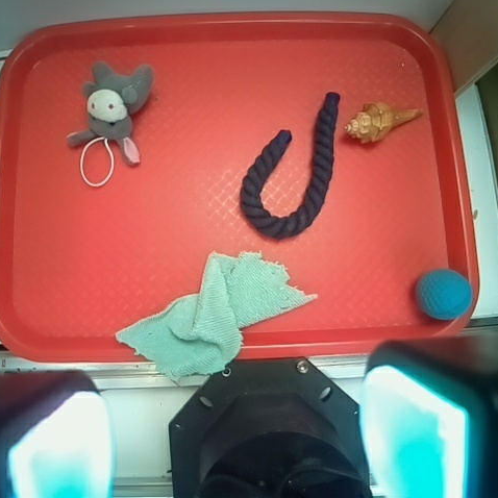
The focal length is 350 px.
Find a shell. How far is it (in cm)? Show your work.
Location: (374, 122)
Endpoints: (372, 103), (389, 130)
Size in the image = sqrt((389 - 372)**2 + (130 - 103)**2) = 32 px
Physical size ~ 2.7 cm
Depth = focal length * physical size / size in the image = 350 * 2.7 / 32 = 29.5 cm
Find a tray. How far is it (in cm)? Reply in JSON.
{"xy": [84, 260], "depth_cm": 27.5}
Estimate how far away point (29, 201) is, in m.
0.28
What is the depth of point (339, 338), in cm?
27.0
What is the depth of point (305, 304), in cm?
27.9
